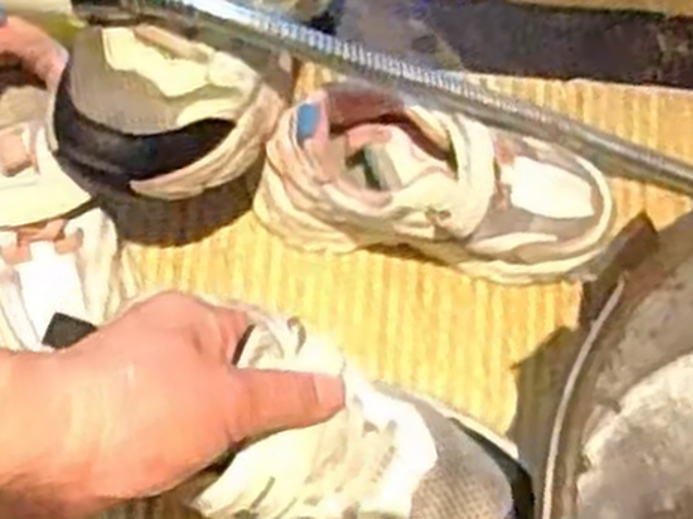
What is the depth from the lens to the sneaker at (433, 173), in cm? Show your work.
Edge pixels: (263, 155), (613, 224)
Actual span parallel to the image plane: about 16.8 cm
Span in pixels = sqrt((613 - 263)^2 + (224 - 155)^2) = 357 px
Focal length: about 1170 px
Depth = focal length * actual span / span in pixels = 1170 * 16.8 / 357 = 55.1 cm
